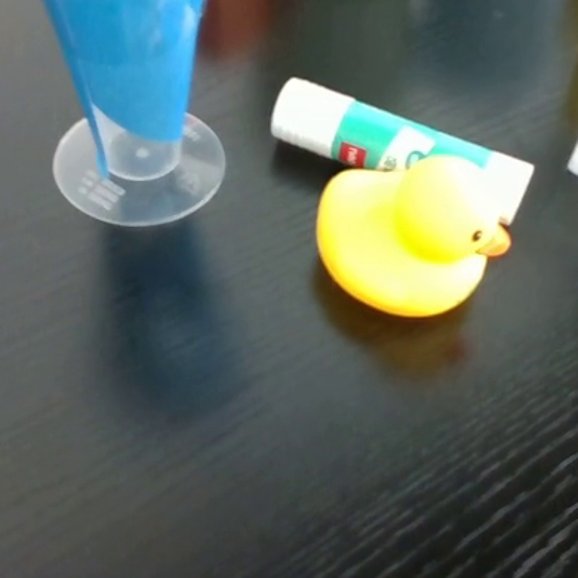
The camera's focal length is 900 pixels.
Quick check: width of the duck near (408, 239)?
53 mm
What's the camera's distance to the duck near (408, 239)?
248 mm
